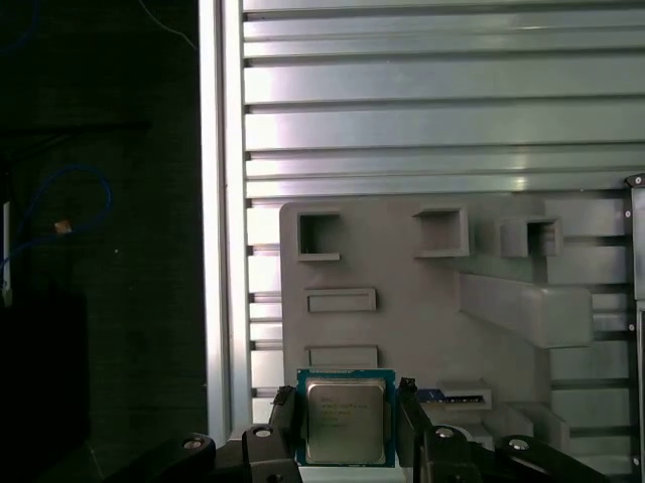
(1) Say the depth of the spot at 89,457. Measure in mm. A rough figure will do. Reply in plain English.
Solution: The distance between the lens and the spot at 89,457 is 1187 mm.
(2) Is the spot at 240,18 less than 700 mm out from the lens? Reply YES or NO.
Solution: YES
(3) Depth reading at the spot at 359,234? Measure in mm. A rough figure will do. Reply in plain English.
Solution: From the lens, the spot at 359,234 is about 329 mm away.
(4) depth from camera for the spot at 130,396
Measure in mm. A rough figure will do. Reply in plain English.
Solution: The camera depth at the spot at 130,396 is 1185 mm.
(5) From this vantage point, how far off is the spot at 110,286? Measure in mm. A rough figure will do. Reply in plain English.
Solution: Measured from the camera, the spot at 110,286 is 1194 mm away.
(6) how far is the spot at 54,35 from the spot at 87,33 in real life
Measure in mm. A rough figure will do. Reply in plain English.
Solution: The Euclidean distance from the spot at 87,33 to the spot at 54,35 measures 101 mm.
(7) If you stretched a string from the spot at 359,234 straight to the spot at 130,396, how long would it be? Measure in mm. A rough figure will do. Reply in plain English.
Solution: The spot at 130,396 lies at a distance from the spot at 359,234 of about 1142 mm.
(8) Let me know the depth of the spot at 87,33. Measure in mm. A rough figure will do. Reply in plain English.
Solution: From the lens, the spot at 87,33 is about 1205 mm away.
